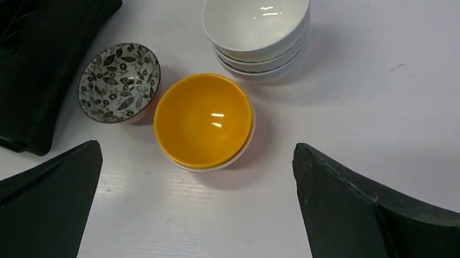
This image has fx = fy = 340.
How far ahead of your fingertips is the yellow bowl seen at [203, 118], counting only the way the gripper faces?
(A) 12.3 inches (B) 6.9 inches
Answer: (B) 6.9 inches
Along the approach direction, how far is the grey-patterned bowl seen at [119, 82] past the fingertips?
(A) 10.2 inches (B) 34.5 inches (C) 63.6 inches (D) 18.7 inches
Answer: (A) 10.2 inches
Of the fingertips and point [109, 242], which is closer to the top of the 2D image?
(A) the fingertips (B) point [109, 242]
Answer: (A) the fingertips
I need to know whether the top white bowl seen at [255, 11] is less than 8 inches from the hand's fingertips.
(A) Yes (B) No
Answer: (B) No
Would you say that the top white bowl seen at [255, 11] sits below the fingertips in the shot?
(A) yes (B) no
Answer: (B) no
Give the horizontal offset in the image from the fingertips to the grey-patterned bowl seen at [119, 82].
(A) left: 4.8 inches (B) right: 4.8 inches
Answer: (A) left: 4.8 inches
